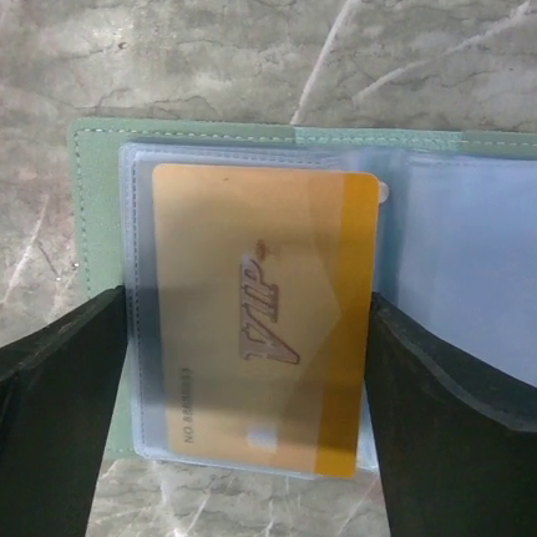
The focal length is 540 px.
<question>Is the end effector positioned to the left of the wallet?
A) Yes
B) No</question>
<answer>A)</answer>
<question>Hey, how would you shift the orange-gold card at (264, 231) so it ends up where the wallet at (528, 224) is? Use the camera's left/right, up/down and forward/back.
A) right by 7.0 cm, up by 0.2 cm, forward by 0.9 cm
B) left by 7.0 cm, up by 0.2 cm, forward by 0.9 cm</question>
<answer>A)</answer>
